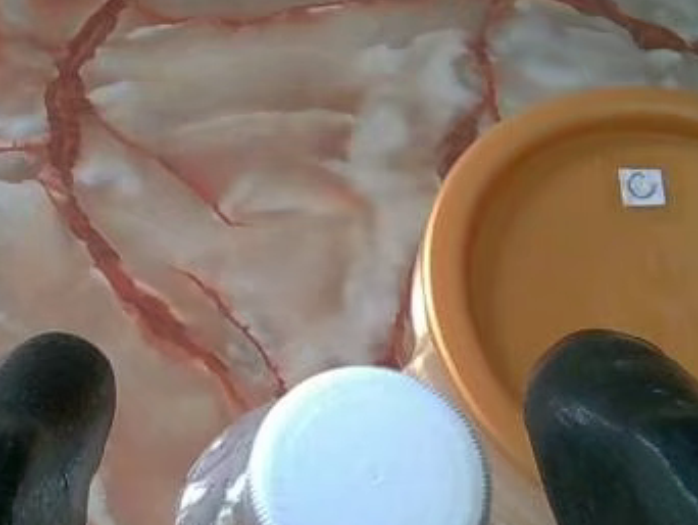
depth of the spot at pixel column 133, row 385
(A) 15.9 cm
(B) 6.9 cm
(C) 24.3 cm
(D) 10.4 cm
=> (C) 24.3 cm
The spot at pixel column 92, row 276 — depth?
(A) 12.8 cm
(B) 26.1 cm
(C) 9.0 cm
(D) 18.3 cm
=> (B) 26.1 cm
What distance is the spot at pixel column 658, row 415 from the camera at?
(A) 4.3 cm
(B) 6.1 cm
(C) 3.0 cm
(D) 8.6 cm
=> (D) 8.6 cm
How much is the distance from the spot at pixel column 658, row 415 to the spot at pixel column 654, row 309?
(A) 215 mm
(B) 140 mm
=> (B) 140 mm
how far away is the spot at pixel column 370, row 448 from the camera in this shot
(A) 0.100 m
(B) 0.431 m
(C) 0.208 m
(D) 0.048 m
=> (A) 0.100 m
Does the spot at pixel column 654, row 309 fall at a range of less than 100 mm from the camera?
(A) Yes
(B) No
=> (B) No
